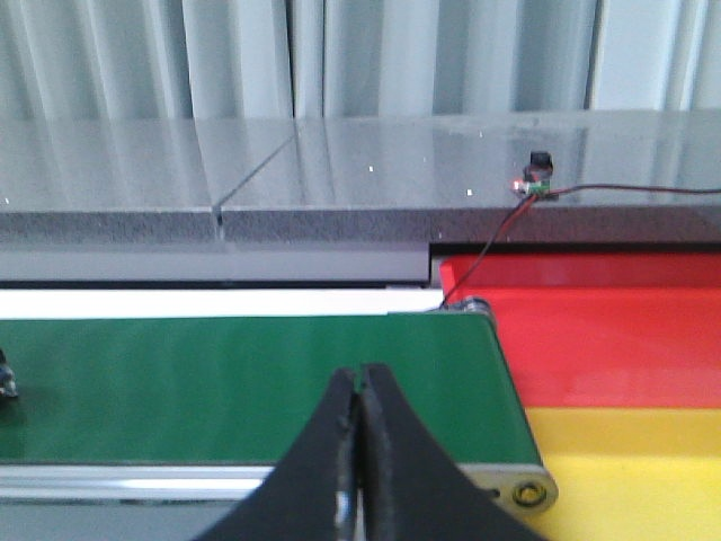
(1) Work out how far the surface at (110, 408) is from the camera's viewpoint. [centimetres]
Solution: It's 32.4 centimetres away.
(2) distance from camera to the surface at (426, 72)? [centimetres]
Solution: Approximately 115.7 centimetres.
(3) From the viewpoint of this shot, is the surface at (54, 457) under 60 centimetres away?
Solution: yes
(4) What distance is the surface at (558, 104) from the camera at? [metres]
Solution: Looks like 1.171 metres.
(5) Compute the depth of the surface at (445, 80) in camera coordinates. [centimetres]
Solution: Looks like 117.3 centimetres.
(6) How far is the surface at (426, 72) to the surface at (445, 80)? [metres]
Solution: 0.047 metres
